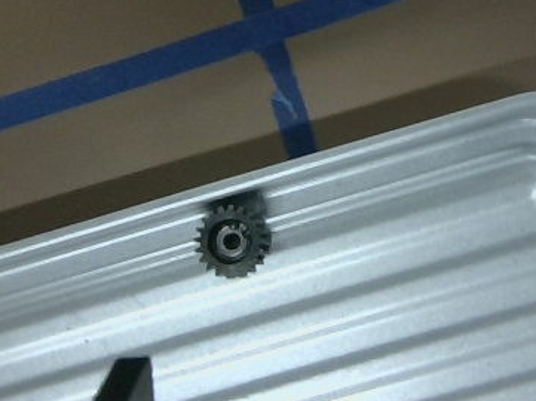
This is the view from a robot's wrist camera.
**Question:** Are the gripper fingertips closer than 14 cm to the gear at column 233, row 239?
**Answer:** yes

**Question:** How far is the metal tray at column 461, row 248 from my fingertips? Measure in centimeters. Number only.
**Answer:** 6.7

